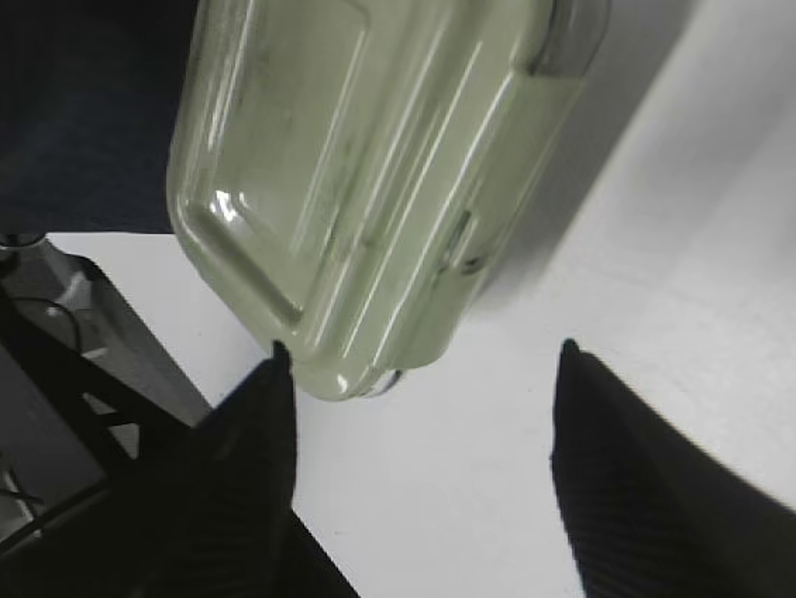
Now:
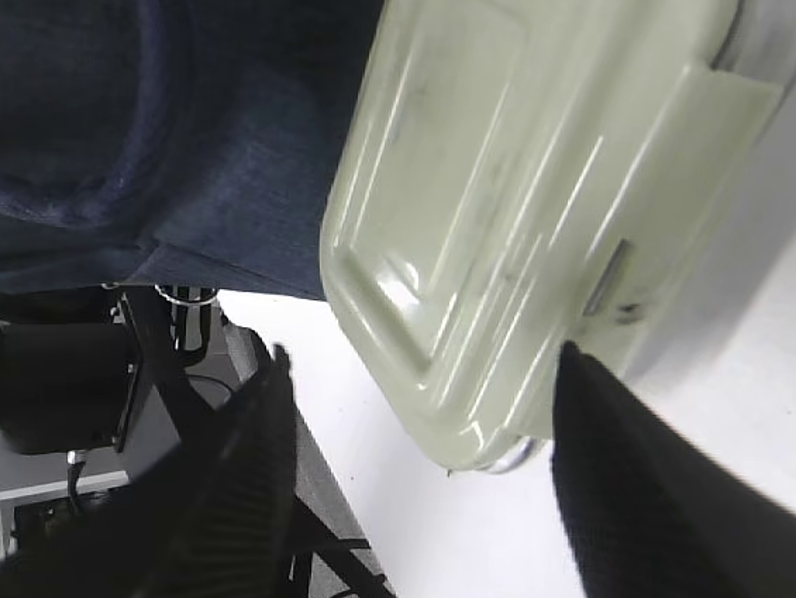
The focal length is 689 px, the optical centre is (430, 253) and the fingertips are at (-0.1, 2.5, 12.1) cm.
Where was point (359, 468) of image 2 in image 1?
[220, 381]
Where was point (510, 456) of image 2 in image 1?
[381, 382]
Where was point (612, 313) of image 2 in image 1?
[459, 268]
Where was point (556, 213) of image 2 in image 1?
[407, 191]
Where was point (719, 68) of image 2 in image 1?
[536, 73]
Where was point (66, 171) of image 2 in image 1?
out of view
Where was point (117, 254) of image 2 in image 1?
out of view
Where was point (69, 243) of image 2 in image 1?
out of view
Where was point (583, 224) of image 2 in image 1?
[431, 202]
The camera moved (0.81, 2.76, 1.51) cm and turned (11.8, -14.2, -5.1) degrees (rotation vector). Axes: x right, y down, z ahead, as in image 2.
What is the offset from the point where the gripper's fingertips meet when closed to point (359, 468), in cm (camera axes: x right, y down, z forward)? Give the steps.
In image 1: (220, 381)
Lens distortion: small
Without the rotation = (220, 381) rotated by (-11.8, 14.2, 5.1) degrees = (374, 514)
Parallax in y = 514 - 468 = 46 px
Pixels from centre = 514 - 253 = 261 px
Depth = (focal length * move down - pixels from centre * move ahead) / parallax = (689 * 2.76 - 261 * 1.51) / 46 = (1901.64 - 394.11) / 46 = 1507.53 / 46 = 32.8 cm
Right of the camera = (x - centre x) * depth / focal length = (359 - 430) * 32.8 / 689 = -3.4 cm
Down from the camera = (y - centre y) * depth / focal length = (468 - 253) * 32.8 / 689 = 10.2 cm
Offset = (right, down, depth) - fingertips = (-3.4, 10.2, 32.8) - (-0.1, 2.5, 12.1) = (-3.3, 7.7, 20.7) cm
Would the fingertips close on that exact spot? no
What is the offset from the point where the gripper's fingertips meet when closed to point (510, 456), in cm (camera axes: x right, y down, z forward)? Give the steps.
In image 1: (381, 382)
Lens distortion: small
Without the rotation = (381, 382) rotated by (-11.8, 14.2, 5.1) degrees = (537, 543)
Parallax in y = 543 - 456 = 87 px
Pixels from centre = 543 - 253 = 290 px
Depth = (focal length * move down - pixels from centre * move ahead) / parallax = (689 * 2.76 - 290 * 1.51) / 87 = (1901.64 - 437.9) / 87 = 1463.74 / 87 = 16.8 cm
Right of the camera = (x - centre x) * depth / focal length = (510 - 430) * 16.8 / 689 = 2.0 cm
Down from the camera = (y - centre y) * depth / focal length = (456 - 253) * 16.8 / 689 = 4.9 cm
Offset = (right, down, depth) - fingertips = (2.0, 4.9, 16.8) - (-0.1, 2.5, 12.1) = (2.1, 2.4, 4.7) cm
Would the fingertips close on that exact spot? no
